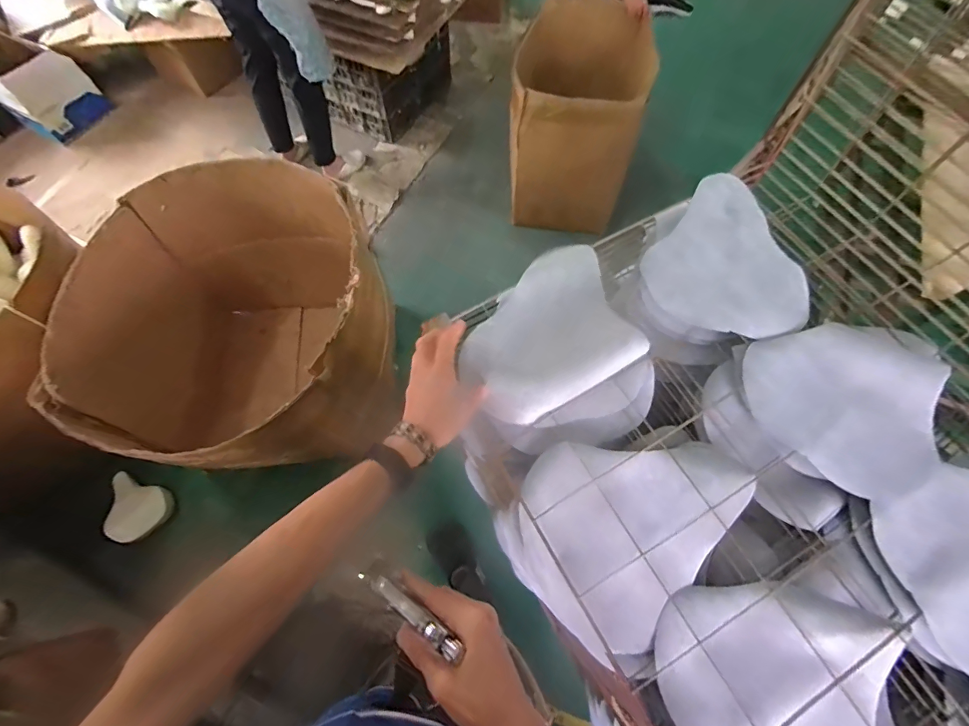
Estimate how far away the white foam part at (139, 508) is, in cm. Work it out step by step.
Endpoints: (147, 485), (123, 544)
Physical span ≈ 21.1 cm
Span in pixels = √((147 - 123)² + (544 - 485)²) = 64 px
Focal length ≈ 420 px
Depth = focal length × physical span / span in pixels = 420 × 21.1 / 64 = 138.5 cm
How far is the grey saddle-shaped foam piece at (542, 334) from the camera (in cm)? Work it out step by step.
Endpoints: (460, 378), (604, 290)
Physical span ≈ 23.3 cm
Span in pixels = √((604 - 460)² + (378 - 290)²) = 169 px
Depth = focal length × physical span / span in pixels = 420 × 23.3 / 169 = 57.9 cm
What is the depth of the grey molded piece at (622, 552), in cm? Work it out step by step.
Endpoints: (520, 493), (754, 493)
Physical span ≈ 29.8 cm
Span in pixels = 754 - 520 = 234 px
Depth = focal length × physical span / span in pixels = 420 × 29.8 / 234 = 53.5 cm
